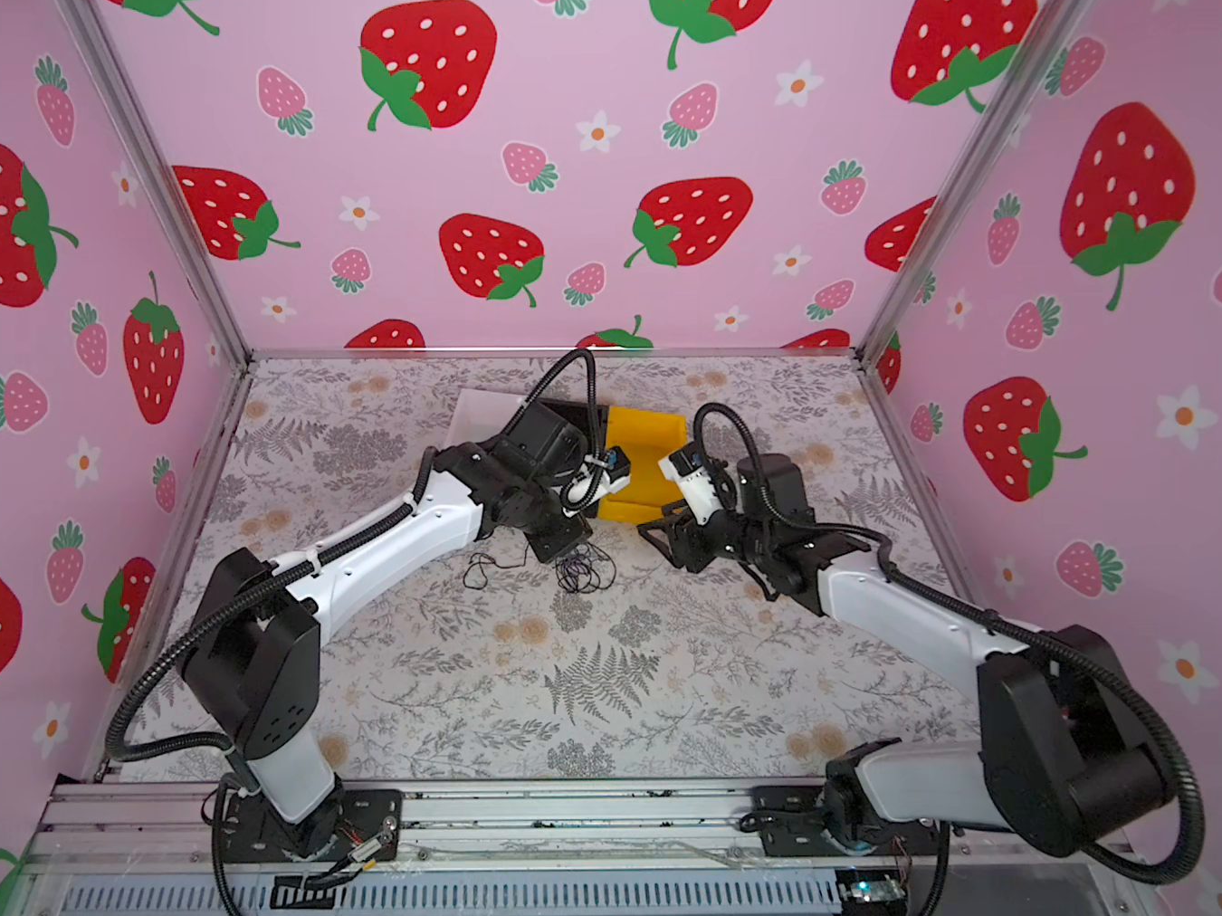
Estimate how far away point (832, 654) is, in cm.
88.2
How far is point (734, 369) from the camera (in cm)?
122.2
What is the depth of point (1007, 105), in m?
0.89
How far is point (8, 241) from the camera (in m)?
0.71
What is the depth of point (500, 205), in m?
1.04
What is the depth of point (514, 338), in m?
1.25
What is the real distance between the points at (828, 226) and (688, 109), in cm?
32.6
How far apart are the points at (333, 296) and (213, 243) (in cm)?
20.6
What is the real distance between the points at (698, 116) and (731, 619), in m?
0.71
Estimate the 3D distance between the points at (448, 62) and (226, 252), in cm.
48.9
